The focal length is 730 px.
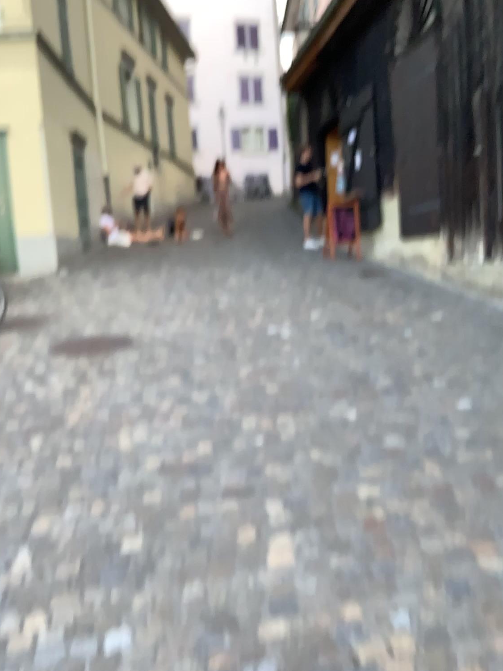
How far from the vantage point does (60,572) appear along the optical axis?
2.67 meters

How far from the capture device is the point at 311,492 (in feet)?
10.7

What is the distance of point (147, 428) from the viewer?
427 cm

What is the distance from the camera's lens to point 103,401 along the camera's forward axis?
4.84 metres

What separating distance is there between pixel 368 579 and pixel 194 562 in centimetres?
64

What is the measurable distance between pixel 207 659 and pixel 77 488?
4.90 ft

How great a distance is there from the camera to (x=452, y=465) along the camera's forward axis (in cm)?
345

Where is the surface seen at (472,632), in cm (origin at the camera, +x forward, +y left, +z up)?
(217, -66, -88)

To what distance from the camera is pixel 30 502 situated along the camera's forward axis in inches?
130

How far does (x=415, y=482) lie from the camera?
3.29 metres

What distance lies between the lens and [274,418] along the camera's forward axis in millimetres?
4336

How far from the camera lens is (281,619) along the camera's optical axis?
2296 mm

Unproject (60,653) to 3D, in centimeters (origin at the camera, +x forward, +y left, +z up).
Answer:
(220, 58, -96)

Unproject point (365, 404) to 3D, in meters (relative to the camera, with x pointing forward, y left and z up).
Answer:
(4.49, -0.70, -0.43)
